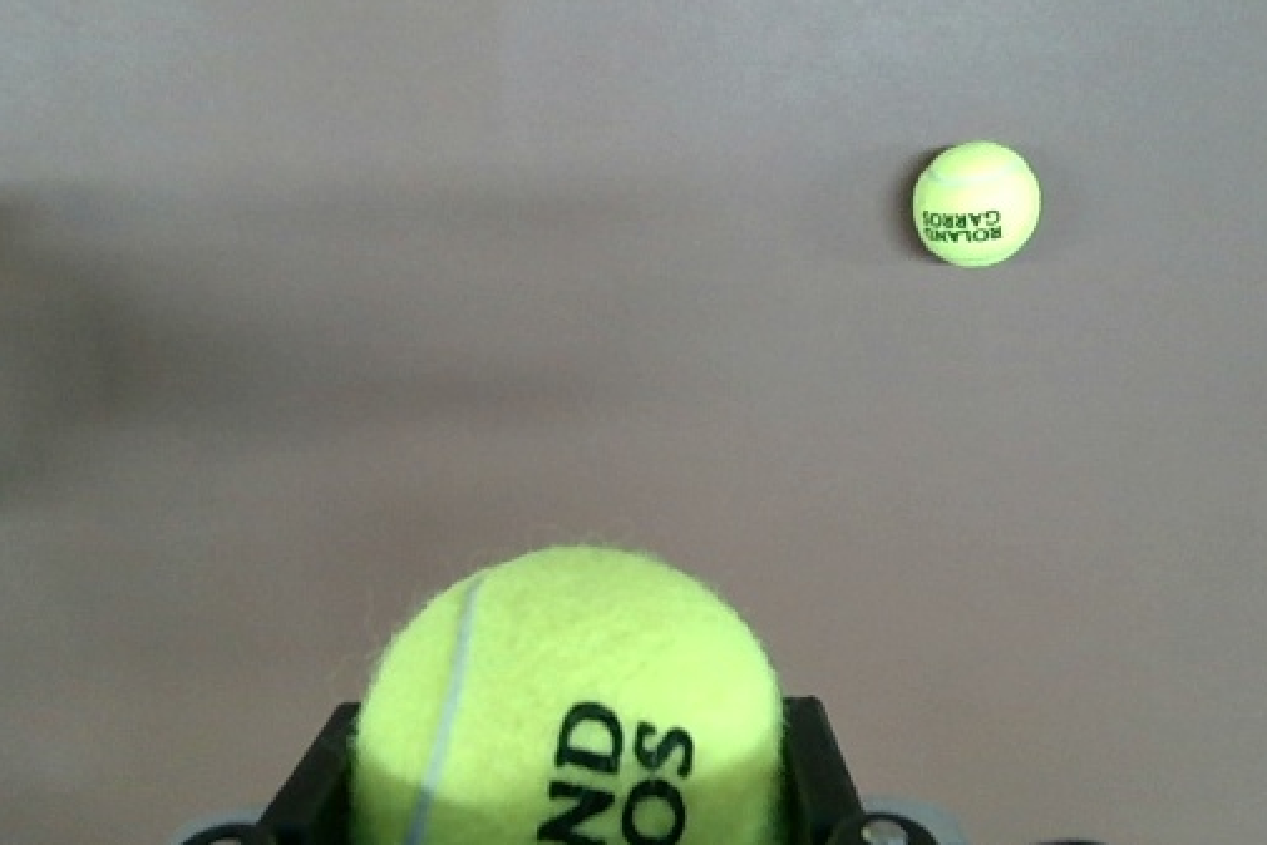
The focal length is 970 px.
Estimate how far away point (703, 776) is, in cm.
12.9
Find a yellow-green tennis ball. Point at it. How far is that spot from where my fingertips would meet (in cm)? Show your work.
Where the fingertips would meet: pixel (579, 738), depth ≈ 16.4 cm
Yellow-green tennis ball: pixel (974, 204), depth ≈ 52.0 cm
Ahead = object depth − fingertip depth = 52.0 − 16.4 = 35.6 cm
Right of the fingertips ≈ 18.9 cm
Down from the fingertips ≈ -15.7 cm
Straight-line distance = √(ahead² + right² + down²) = √(35.6² + 18.9² + (-15.7)²) = 43.3 cm
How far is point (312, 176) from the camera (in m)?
0.586
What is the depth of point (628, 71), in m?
0.563
